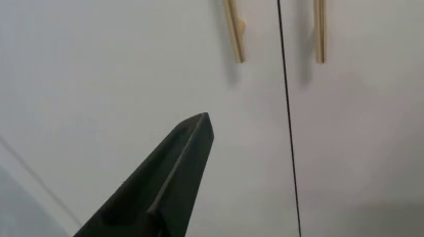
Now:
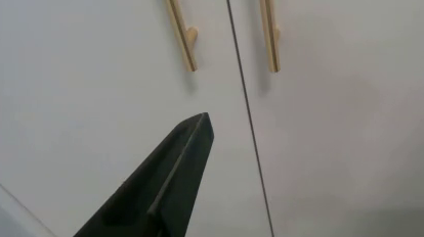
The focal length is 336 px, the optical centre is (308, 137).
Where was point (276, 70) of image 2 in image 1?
[322, 62]
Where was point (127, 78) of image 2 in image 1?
[170, 70]
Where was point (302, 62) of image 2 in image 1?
[346, 54]
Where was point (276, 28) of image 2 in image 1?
[323, 20]
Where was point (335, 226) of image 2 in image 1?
[361, 219]
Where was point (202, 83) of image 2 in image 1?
[244, 75]
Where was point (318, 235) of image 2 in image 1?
[343, 228]
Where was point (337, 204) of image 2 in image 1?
[366, 197]
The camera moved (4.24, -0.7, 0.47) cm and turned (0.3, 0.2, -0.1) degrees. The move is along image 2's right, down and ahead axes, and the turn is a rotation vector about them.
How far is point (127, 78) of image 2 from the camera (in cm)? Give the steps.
Same point in image 1: (170, 70)
Lens distortion: small
Without the rotation = (170, 70) rotated by (-0.3, -0.2, 0.1) degrees = (169, 71)
Disparity in x = 169 - 127 = 42 px
Pixels from centre = 169 - 308 = -139 px
Depth = (focal length * move right - pixels from centre * move ahead) / disparity = (336 * 4.24 - (-139) * 0.47) / 42 = (1424.64 - (-65.33)) / 42 = 1489.97 / 42 = 35.5 cm
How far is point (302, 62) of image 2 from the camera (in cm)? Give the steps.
Same point in image 1: (346, 54)
Lens distortion: small
Without the rotation = (346, 54) rotated by (-0.3, -0.2, 0.1) degrees = (345, 56)
Disparity in x = 345 - 302 = 43 px
Pixels from centre = 345 - 308 = 37 px
Depth = (focal length * move right - pixels from centre * move ahead) / disparity = (336 * 4.24 - 37 * 0.47) / 43 = (1424.64 - 17.39) / 43 = 1407.25 / 43 = 32.7 cm
